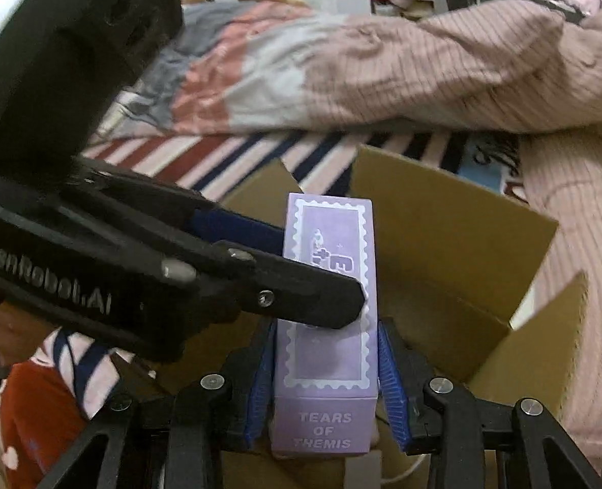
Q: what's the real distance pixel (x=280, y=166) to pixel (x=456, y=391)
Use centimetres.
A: Somewhere around 16.7 cm.
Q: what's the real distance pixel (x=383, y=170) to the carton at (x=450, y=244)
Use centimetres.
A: Somewhere around 5.8 cm.
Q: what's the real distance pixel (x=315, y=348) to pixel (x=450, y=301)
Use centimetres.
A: Somewhere around 11.4 cm.
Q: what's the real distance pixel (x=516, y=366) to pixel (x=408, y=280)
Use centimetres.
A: Somewhere around 9.4 cm.
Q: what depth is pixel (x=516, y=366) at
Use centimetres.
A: I'd say 11.4 cm.
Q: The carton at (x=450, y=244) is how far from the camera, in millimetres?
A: It's about 163 mm away.
